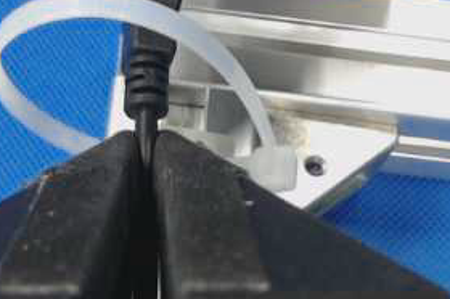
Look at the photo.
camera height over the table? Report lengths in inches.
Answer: Around 8.1 in.
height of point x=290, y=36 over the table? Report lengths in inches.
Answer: Around 1.1 in.
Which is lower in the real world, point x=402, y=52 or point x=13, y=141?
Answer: Point x=13, y=141.
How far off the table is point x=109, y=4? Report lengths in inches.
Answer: Around 3.3 in.
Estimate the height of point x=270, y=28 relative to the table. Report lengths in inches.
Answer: Around 1.1 in.
